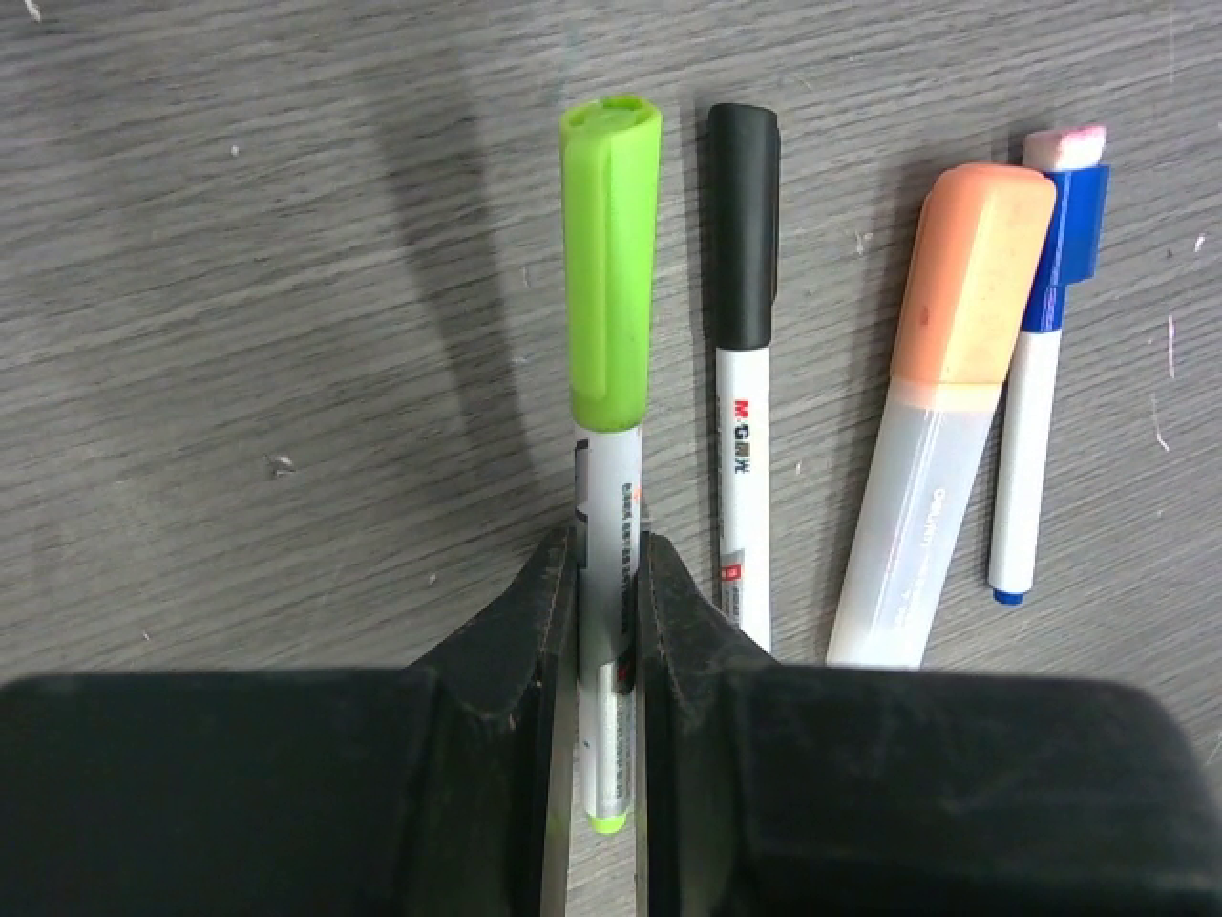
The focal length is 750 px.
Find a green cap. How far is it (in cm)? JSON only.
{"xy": [608, 134], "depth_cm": 8.1}
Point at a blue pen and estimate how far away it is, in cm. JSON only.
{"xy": [1066, 157], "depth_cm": 14.1}
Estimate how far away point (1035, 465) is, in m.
0.17
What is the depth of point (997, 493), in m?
0.18
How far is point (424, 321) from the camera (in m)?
0.13
